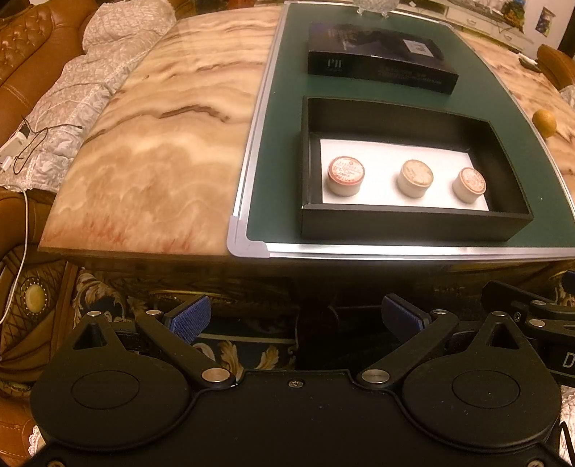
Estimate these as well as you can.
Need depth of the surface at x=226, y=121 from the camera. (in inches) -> 15 in, roughly.
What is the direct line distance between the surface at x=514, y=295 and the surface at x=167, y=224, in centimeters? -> I'd say 34 cm.
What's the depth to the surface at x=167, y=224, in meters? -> Its depth is about 0.31 m.
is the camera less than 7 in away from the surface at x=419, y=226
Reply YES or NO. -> NO
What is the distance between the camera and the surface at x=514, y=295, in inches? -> I'd say 4 in.
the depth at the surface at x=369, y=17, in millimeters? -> About 587 mm from the camera.
